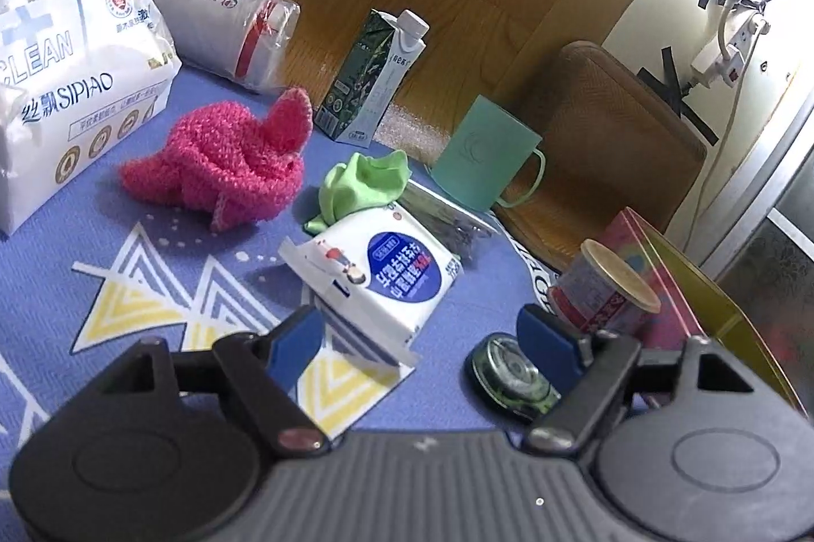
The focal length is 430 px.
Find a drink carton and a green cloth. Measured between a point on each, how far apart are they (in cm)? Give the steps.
Drink carton: at (375, 78), depth ≈ 35.3 cm
Green cloth: at (364, 180), depth ≈ 24.9 cm
Offset across the image ≈ 9.7 cm
Depth offset = 35.3 - 24.9 = 10.4 cm
Distance = sqrt(offset across the image^2 + depth offset^2) = sqrt(9.7^2 + 10.4^2) = 14.2 cm
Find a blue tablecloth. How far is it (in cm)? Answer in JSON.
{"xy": [74, 267], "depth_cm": 11.5}
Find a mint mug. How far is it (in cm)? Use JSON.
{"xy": [489, 159], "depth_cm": 41.7}
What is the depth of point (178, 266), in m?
0.152
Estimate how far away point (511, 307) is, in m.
0.288
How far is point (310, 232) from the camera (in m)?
0.228
